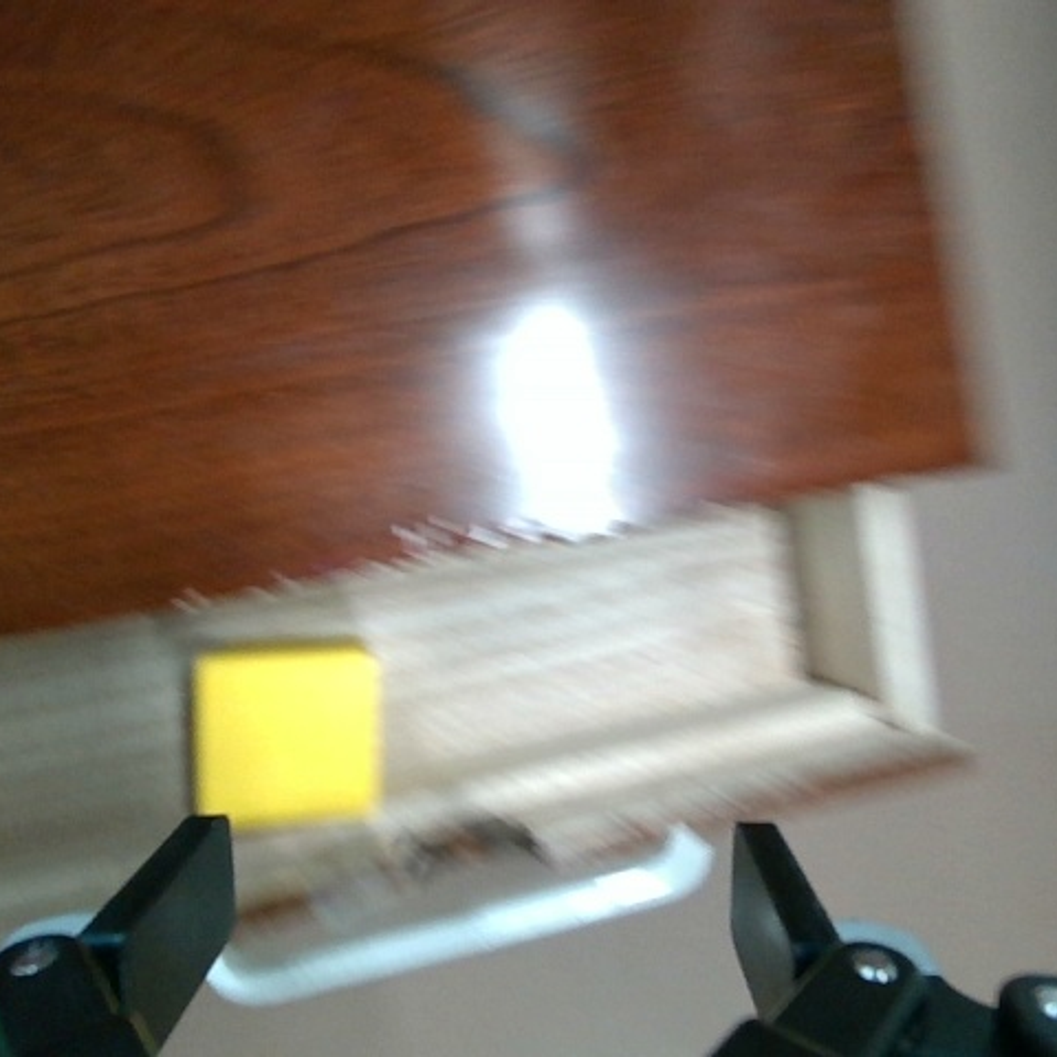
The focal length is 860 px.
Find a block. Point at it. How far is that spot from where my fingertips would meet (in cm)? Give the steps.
Where the fingertips would meet: at (491, 842), depth ≈ 16.4 cm
Block: at (287, 732), depth ≈ 26.4 cm
Ahead = object depth - fingertip depth = 26.4 - 16.4 = 10.0 cm
Right of the fingertips ≈ -7.0 cm
Down from the fingertips ≈ 0.3 cm
Straight-line distance = √(ahead² + right² + down²) = √(10.0² + (-7.0)² + 0.3²) = 12.2 cm
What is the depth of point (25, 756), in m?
0.279
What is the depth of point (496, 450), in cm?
22.5
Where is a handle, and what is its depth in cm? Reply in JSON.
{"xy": [498, 910], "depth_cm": 28.1}
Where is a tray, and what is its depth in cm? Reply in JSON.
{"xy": [564, 639], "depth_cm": 31.6}
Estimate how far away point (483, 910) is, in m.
0.281
